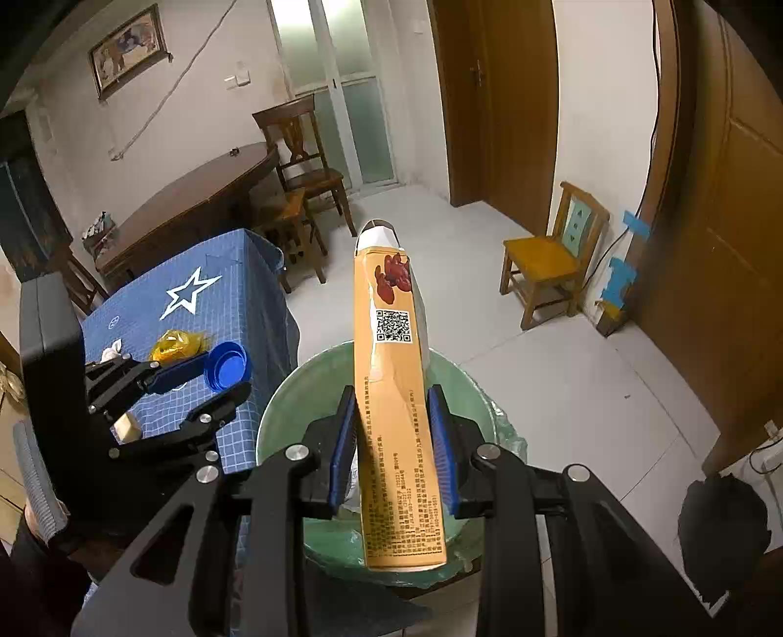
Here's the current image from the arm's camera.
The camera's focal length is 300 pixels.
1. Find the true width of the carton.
26 millimeters
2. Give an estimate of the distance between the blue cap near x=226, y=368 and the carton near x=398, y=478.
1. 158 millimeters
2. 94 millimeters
1
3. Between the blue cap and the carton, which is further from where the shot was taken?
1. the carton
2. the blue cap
2
